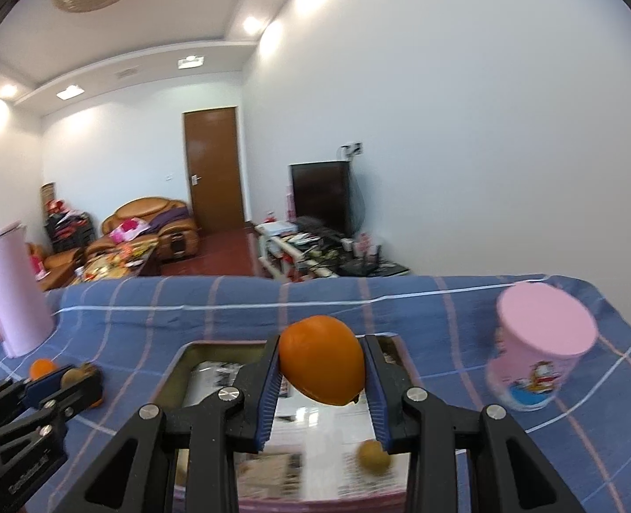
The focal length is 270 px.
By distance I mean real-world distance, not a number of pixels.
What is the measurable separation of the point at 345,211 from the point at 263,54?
2642 mm

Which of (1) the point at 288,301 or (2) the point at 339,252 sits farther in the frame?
(2) the point at 339,252

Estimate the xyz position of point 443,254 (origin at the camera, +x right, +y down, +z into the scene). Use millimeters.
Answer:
(571, -15, 1121)

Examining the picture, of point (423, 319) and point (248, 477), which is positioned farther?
point (423, 319)

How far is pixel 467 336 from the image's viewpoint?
247 mm

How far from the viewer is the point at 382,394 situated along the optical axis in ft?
0.263

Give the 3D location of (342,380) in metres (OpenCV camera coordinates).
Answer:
(0.010, 0.047, 0.095)

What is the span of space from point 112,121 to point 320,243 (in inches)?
157.05

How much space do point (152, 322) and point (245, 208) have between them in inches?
167.62

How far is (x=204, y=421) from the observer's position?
2.45 inches

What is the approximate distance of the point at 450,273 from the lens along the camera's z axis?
1096mm

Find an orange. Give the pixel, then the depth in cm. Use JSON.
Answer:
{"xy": [322, 365], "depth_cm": 9.5}

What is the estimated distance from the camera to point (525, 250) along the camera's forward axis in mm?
746

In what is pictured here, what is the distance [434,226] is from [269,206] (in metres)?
2.446

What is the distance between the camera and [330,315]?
27.8cm

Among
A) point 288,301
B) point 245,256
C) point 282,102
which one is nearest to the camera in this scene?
point 288,301

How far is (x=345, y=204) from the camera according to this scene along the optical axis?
1513 millimetres

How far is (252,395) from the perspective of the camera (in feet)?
0.257
